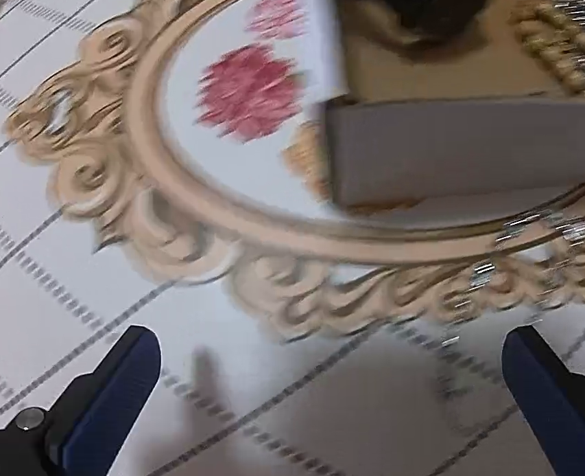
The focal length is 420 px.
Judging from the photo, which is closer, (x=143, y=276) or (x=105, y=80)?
(x=143, y=276)

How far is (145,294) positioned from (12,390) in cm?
8.5

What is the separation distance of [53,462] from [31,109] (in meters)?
0.19

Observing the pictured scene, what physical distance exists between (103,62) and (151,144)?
6.2cm

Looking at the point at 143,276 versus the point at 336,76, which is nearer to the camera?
the point at 336,76

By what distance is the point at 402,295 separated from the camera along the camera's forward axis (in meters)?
0.14

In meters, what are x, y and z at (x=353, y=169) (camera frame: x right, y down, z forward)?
(0.018, -0.020, 0.119)

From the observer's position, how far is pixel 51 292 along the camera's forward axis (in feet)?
0.52

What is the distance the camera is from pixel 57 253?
16.2 centimetres

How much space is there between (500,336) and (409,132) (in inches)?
3.40

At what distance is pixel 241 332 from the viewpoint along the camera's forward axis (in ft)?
0.48

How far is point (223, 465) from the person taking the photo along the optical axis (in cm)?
13.6

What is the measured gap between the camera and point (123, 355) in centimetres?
9.9

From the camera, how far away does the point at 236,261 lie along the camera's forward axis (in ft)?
0.50

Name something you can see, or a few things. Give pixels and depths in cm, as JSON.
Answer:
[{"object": "open cardboard box", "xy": [532, 145], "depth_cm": 10.7}]

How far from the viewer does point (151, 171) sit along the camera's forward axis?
0.17 metres

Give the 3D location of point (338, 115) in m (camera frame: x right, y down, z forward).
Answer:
(0.010, -0.027, 0.089)

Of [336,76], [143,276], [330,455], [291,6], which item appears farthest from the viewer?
[291,6]
